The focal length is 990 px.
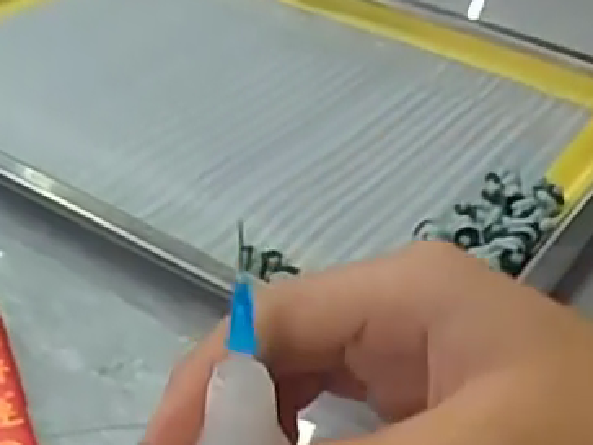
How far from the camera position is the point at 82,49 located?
43.5 centimetres

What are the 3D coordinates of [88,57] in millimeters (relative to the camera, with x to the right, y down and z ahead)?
(-91, -72, 435)

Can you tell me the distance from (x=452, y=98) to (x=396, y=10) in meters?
0.072

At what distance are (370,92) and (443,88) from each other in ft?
0.130

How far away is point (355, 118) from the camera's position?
0.457m

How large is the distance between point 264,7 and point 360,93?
0.097m

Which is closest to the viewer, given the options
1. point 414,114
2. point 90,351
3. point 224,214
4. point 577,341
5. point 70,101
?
point 577,341

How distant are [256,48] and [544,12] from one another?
1.138 ft

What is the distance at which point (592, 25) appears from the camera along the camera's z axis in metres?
0.803

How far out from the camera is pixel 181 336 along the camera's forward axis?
0.324 m

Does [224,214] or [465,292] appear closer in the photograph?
[465,292]

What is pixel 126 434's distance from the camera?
0.288 metres

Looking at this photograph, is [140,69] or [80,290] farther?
[140,69]

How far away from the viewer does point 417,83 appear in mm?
493

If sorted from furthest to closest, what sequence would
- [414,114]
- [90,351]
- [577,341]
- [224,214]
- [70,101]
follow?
[414,114]
[70,101]
[224,214]
[90,351]
[577,341]

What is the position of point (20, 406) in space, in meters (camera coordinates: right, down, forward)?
(-0.078, 0.052, 0.277)

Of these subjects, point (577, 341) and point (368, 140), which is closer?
point (577, 341)

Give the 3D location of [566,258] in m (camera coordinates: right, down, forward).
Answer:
(0.095, 0.013, 0.354)

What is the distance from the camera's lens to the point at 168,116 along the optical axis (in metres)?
0.430

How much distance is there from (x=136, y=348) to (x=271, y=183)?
0.354 ft

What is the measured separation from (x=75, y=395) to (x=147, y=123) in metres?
0.157

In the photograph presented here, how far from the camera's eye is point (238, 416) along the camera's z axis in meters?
0.219

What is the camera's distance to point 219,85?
0.458 meters
